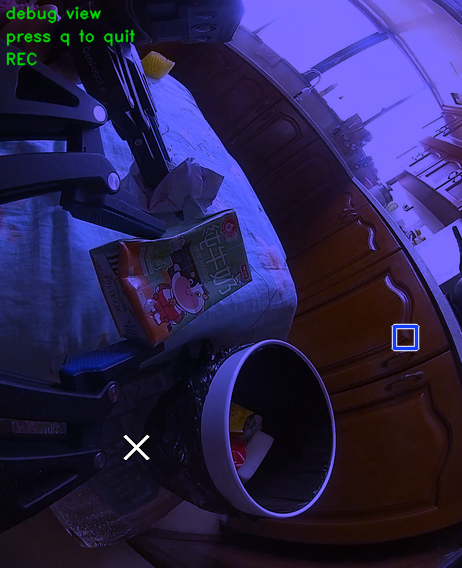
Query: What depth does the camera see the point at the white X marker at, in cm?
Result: 28.8 centimeters
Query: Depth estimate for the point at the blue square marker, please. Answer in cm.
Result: 53.2 centimeters
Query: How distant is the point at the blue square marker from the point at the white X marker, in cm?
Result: 68.5 centimeters
